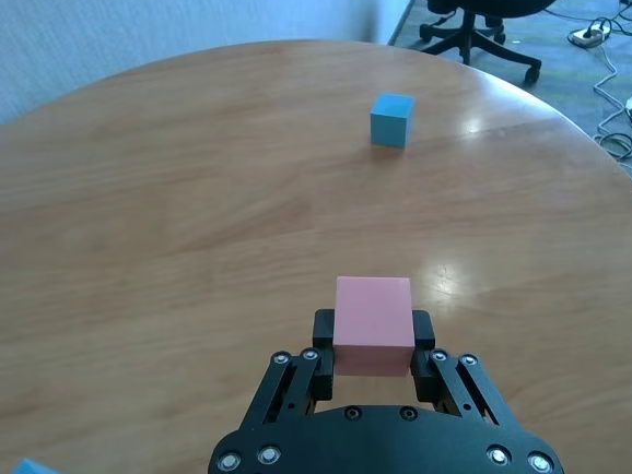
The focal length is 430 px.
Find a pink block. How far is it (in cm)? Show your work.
Location: (373, 329)
Endpoints: (373, 277), (373, 375)
Apparent span = 375 − 277 = 98 px
Real span ≈ 3.8 cm
Depth = focal length × real span ÷ apparent span = 430 × 3.8 ÷ 98 = 16.7 cm
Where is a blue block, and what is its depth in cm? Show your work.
Location: (391, 113)
Endpoints: (389, 145), (393, 94)
Apparent span = √((393 − 389)² + (145 − 94)²) = 51 px
Real span ≈ 4.2 cm
Depth = focal length × real span ÷ apparent span = 430 × 4.2 ÷ 51 = 35.4 cm
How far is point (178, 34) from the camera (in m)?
0.649
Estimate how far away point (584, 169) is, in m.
0.328
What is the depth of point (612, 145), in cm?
154.4
